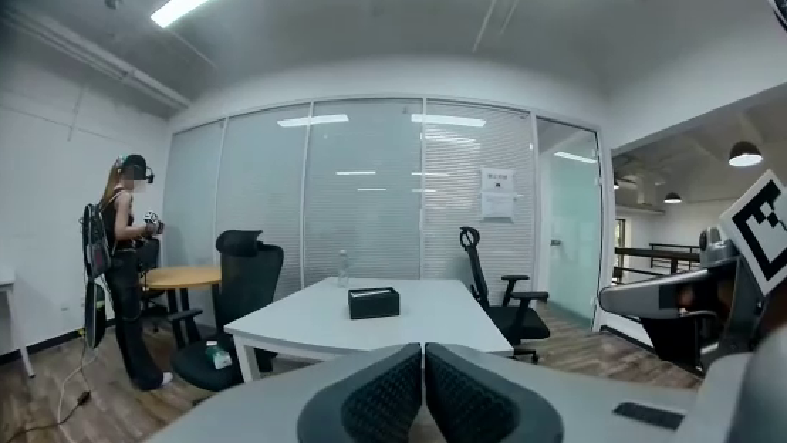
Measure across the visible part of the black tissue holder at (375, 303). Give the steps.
True size ~ 20.4 cm
Opposite edges: (348, 304), (399, 301)
Size in the image = sqrt((399 - 348)**2 + (304 - 301)**2) = 51 px
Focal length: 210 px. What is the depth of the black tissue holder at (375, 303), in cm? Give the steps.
Distance from the camera = focal length * true size / size in the image = 210 * 20.4 / 51 = 84.0 cm
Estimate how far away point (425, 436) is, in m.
0.972
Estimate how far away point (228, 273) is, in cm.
107.4
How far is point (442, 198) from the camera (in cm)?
185.3
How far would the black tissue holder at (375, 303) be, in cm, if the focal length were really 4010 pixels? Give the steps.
Distance from the camera = focal length * true size / size in the image = 4010 * 20.4 / 51 = 1604.0 cm
